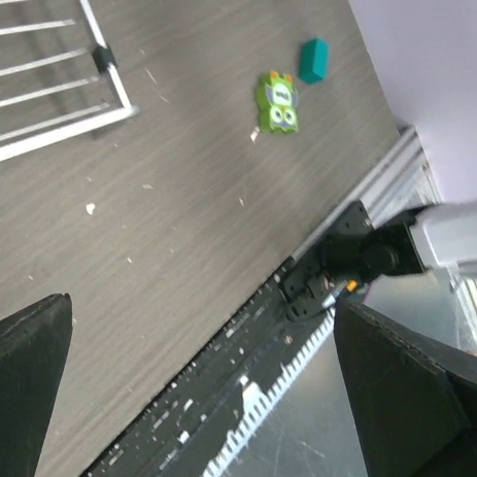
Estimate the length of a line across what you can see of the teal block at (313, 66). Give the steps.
Actual span ~ 5.7 cm
Opposite edges: (312, 84), (316, 39)
Apparent span = sqrt((316 - 312)**2 + (84 - 39)**2) = 45 px
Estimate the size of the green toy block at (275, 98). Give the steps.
Actual span ~ 7.2 cm
Opposite edges: (275, 71), (277, 131)
Apparent span = sqrt((277 - 275)**2 + (131 - 71)**2) = 60 px
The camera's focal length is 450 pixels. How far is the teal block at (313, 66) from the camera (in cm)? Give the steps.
Depth = focal length * actual span / apparent span = 450 * 5.7 / 45 = 57.0 cm
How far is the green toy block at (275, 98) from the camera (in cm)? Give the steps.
Depth = focal length * actual span / apparent span = 450 * 7.2 / 60 = 54.0 cm
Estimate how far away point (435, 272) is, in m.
0.784
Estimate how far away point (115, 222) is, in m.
0.432
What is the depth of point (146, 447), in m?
0.448
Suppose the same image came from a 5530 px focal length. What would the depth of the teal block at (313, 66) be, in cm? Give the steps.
Depth = focal length * actual span / apparent span = 5530 * 5.7 / 45 = 700.5 cm
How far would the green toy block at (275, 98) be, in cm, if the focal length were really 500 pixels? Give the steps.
Depth = focal length * actual span / apparent span = 500 * 7.2 / 60 = 60.0 cm
